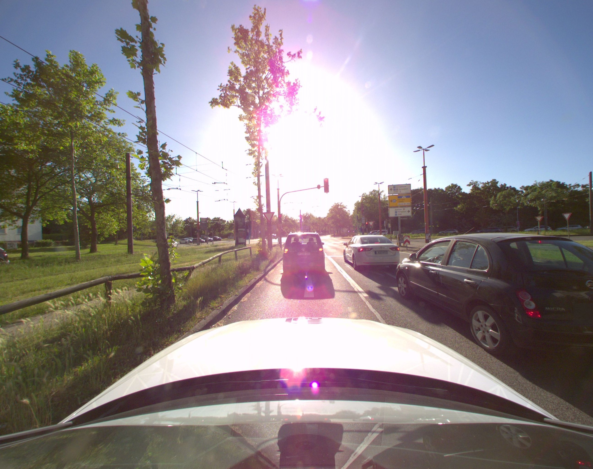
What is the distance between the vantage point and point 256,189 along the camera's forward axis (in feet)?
43.2

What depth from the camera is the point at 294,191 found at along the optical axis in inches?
726

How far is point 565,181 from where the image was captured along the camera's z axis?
50.4 metres

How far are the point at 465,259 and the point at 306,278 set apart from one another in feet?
16.7

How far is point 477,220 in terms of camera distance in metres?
58.5

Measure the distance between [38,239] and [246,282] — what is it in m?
57.3

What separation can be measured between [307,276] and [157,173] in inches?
218

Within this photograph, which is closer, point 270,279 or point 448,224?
point 270,279

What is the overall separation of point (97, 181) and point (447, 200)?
7498 cm

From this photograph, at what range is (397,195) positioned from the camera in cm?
2262

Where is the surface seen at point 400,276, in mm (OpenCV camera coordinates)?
(2446, 1050, 5458)

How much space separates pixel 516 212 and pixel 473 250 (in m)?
75.4

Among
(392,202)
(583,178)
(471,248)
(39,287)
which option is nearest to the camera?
(471,248)

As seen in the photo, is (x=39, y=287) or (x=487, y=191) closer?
(x=39, y=287)

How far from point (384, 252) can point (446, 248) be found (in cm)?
493

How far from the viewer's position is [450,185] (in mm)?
68498

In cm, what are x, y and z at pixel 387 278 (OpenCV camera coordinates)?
(293, 150, 748)

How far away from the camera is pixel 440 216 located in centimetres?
6122

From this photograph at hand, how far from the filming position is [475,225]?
60210mm

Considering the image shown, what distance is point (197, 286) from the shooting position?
5.30 meters

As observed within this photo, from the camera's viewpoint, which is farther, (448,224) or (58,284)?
(448,224)

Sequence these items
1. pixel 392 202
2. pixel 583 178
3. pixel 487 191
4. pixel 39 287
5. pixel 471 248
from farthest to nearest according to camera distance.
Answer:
pixel 487 191, pixel 583 178, pixel 392 202, pixel 39 287, pixel 471 248

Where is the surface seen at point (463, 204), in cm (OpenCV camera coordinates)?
(5264, -903, 7173)
